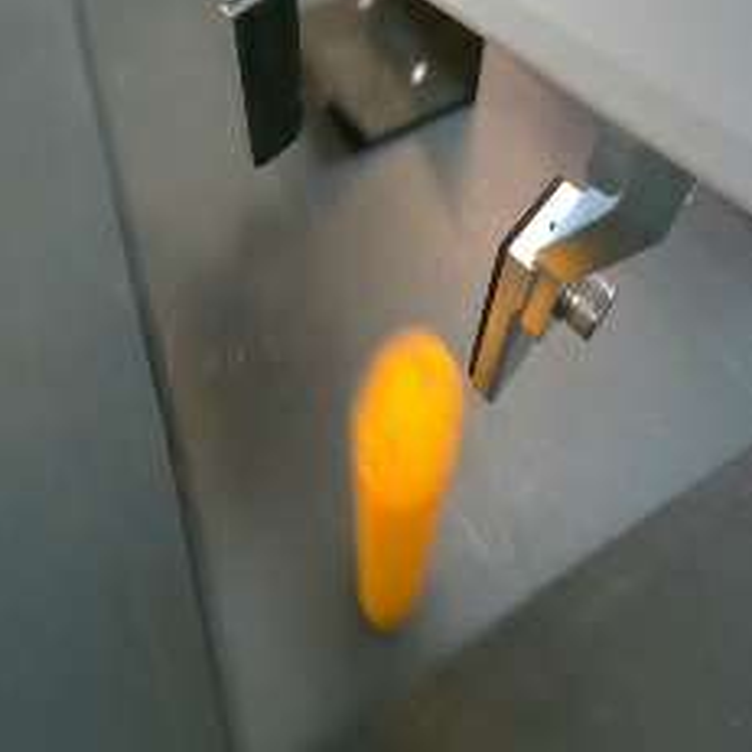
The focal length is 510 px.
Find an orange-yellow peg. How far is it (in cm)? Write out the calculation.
Pixel: (408, 411)
Edge pixels: (355, 471), (445, 487)
Span in pixels = √((445 − 355)² + (487 − 471)²) = 91 px
Physical span ≈ 2.1 cm
Distance from the camera = focal length × physical span / span in pixels = 510 × 2.1 / 91 = 11.8 cm
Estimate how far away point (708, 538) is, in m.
0.18
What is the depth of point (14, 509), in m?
0.17
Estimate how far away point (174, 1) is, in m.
0.39
